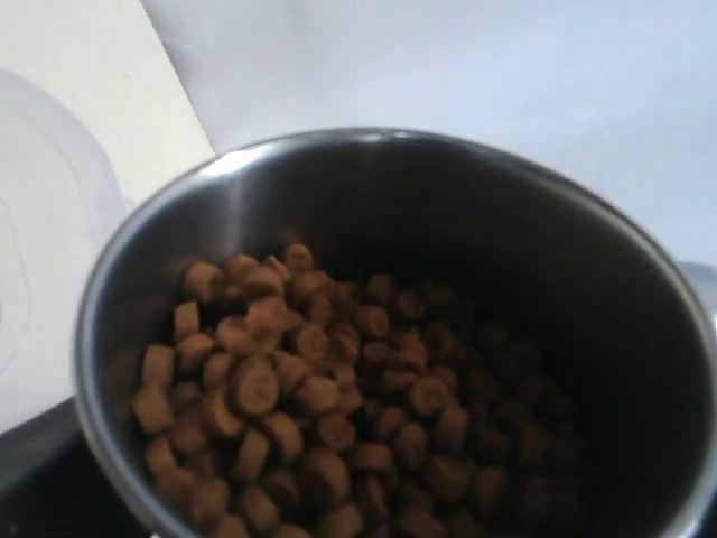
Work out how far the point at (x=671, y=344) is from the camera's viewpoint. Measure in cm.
Approx. 8.9 cm.
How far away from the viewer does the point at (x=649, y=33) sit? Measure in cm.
Approx. 28.9 cm.
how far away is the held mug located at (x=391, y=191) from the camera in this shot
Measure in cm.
Approx. 12.1 cm.
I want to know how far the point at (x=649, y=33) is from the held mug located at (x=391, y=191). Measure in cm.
Approx. 24.2 cm.
